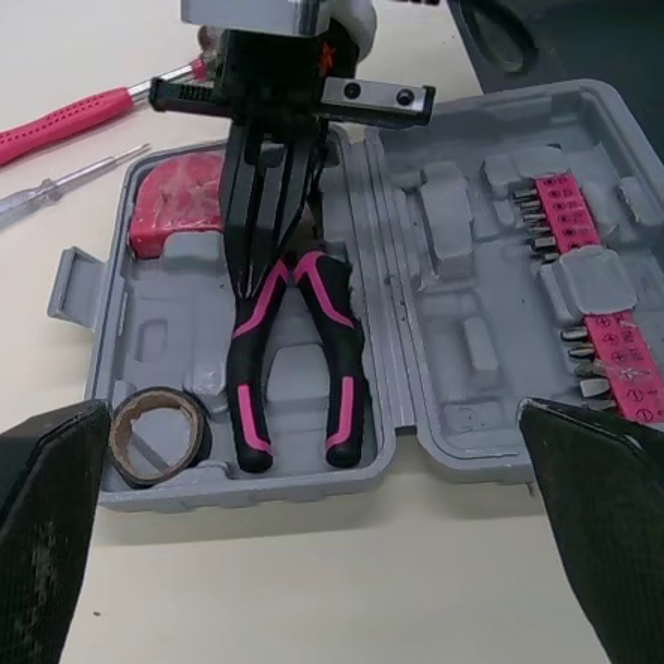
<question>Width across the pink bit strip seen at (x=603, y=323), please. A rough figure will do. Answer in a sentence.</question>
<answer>My estimate is 17 millimeters.</answer>
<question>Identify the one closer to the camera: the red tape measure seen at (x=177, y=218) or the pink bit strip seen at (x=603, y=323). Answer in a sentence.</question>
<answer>The pink bit strip is the nearer one.</answer>
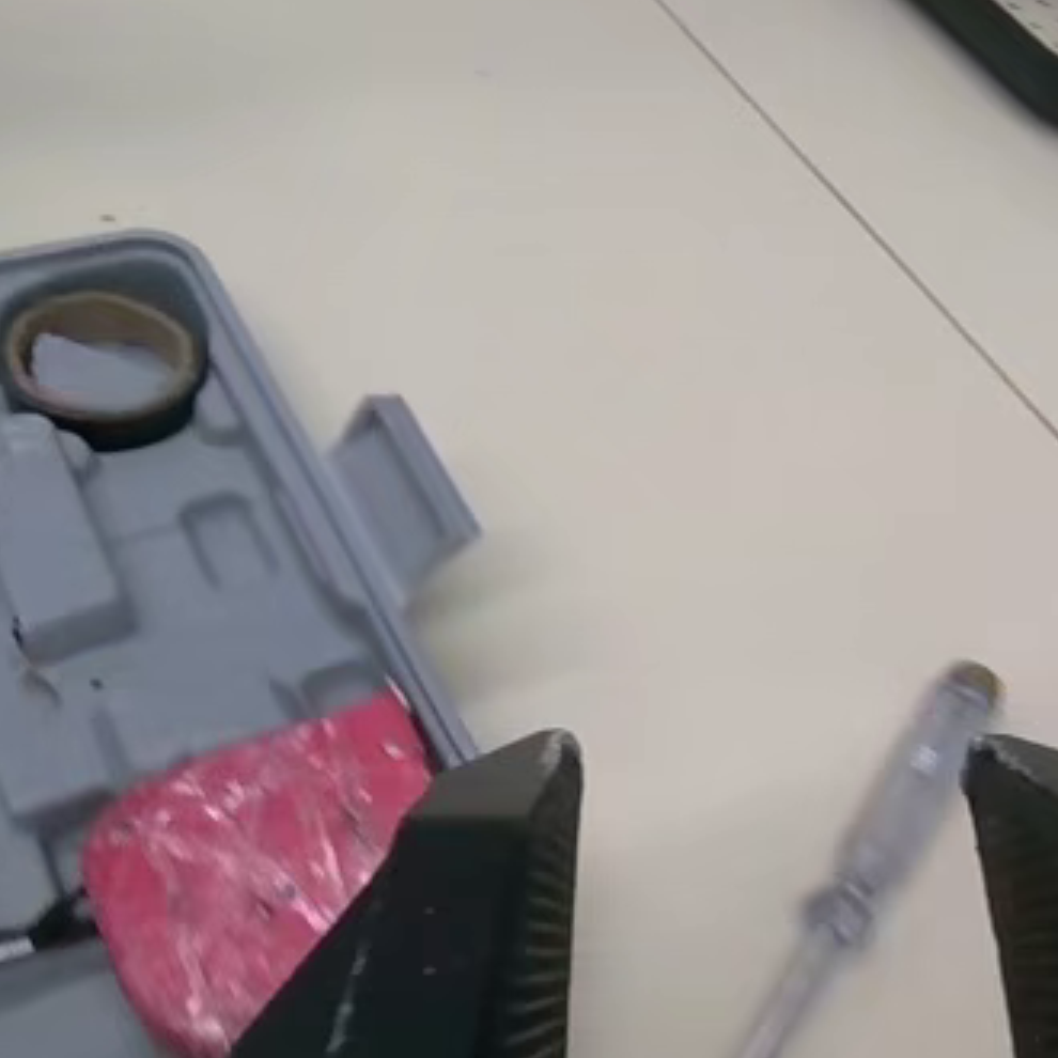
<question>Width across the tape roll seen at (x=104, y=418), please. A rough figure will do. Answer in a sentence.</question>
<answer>My estimate is 45 millimeters.</answer>
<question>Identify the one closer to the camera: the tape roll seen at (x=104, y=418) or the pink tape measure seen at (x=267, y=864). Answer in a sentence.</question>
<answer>The pink tape measure is the nearer one.</answer>
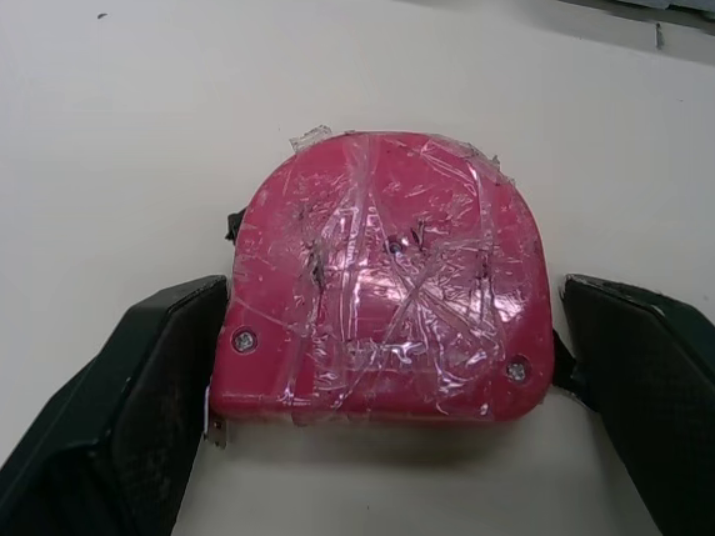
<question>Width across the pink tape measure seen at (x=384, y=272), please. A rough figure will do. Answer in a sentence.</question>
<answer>My estimate is 54 millimeters.</answer>
